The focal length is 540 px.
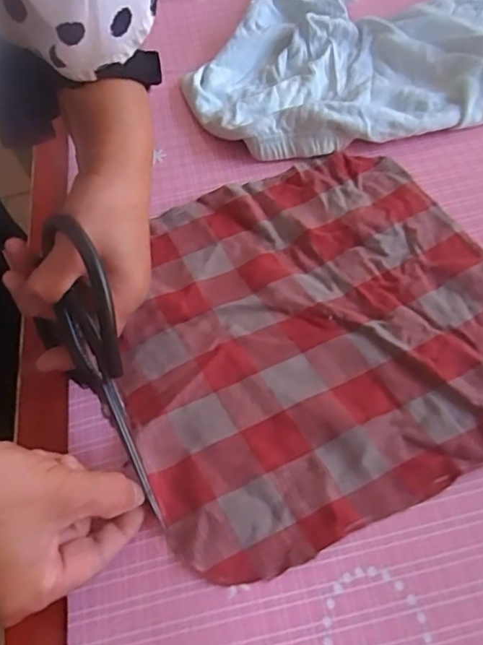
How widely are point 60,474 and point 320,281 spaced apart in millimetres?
220

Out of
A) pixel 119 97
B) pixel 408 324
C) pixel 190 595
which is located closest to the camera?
pixel 190 595

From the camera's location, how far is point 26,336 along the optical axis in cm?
40.3

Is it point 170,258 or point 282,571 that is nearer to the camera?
point 282,571

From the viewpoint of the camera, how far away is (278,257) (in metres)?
0.42

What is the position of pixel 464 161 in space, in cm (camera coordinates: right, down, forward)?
(19.1, -13.8, 44.4)

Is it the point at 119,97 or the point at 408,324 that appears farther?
the point at 408,324

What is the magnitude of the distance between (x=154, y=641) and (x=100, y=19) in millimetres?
332

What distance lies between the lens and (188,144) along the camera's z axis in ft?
1.65

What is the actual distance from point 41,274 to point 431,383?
0.25m

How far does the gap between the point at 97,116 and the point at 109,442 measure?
0.21 meters

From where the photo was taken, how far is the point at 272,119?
0.46m

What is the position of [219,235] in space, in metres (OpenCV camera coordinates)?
(-0.017, -0.073, 0.436)

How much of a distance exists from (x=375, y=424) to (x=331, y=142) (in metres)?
0.24

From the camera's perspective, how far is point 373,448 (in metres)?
0.33

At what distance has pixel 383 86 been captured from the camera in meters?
0.49

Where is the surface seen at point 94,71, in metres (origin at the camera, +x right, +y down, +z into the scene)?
(-0.091, -0.156, 0.324)

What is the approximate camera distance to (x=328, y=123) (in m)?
0.44

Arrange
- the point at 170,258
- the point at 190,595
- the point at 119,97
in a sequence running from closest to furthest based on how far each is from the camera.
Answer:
the point at 190,595
the point at 119,97
the point at 170,258

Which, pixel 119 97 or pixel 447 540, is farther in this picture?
pixel 119 97

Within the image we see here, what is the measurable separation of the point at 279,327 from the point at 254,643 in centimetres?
18.5

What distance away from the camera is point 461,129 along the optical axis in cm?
46.1

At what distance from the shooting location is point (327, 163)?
1.490 feet
